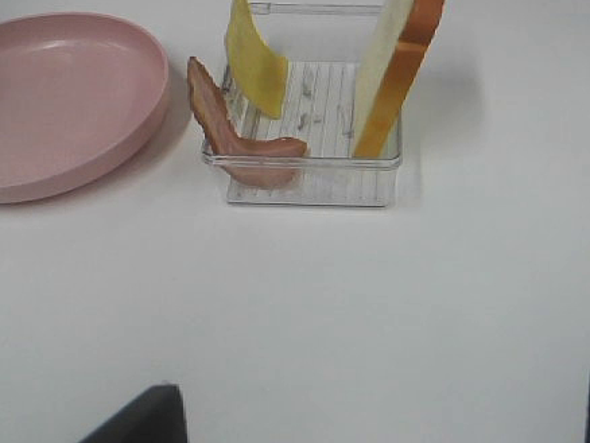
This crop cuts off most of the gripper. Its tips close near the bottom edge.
Own-frame vertical TCP shift toward the slice at column 411, row 12: up
the slice at column 411, row 12 left or right of hand: right
jaw tips to the slice at column 411, row 12 forward along the gripper's pointing direction: 34.2 centimetres
